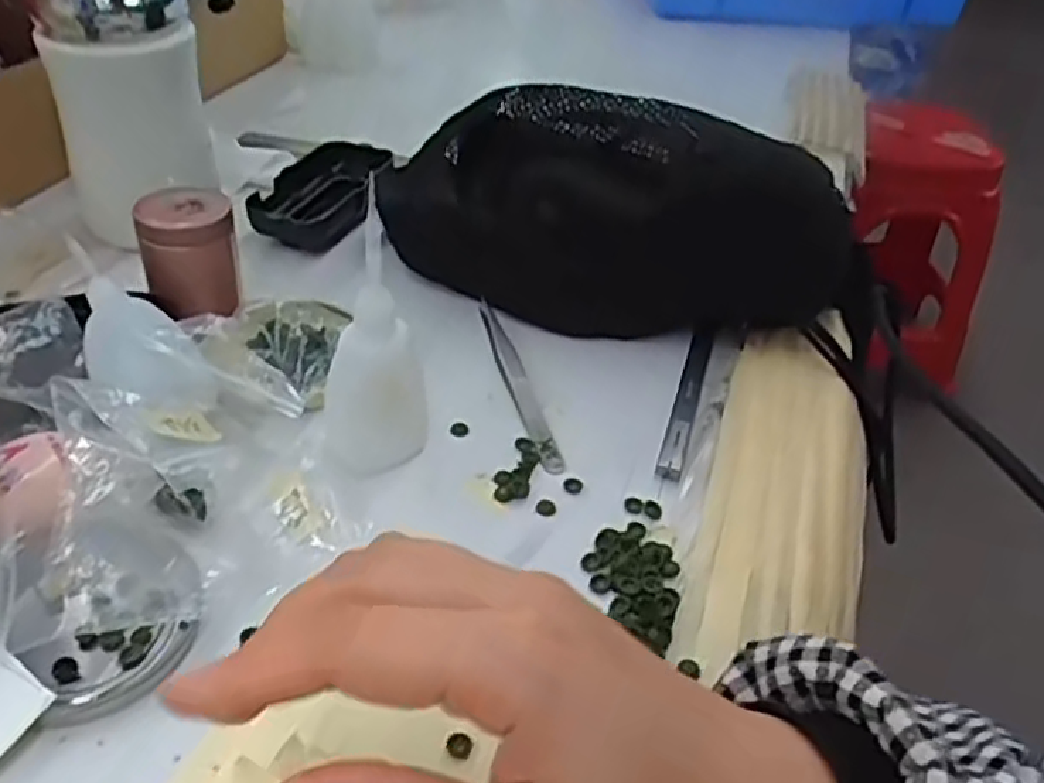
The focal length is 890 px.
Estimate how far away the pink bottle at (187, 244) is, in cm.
43.7
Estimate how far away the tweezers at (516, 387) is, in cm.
43.6
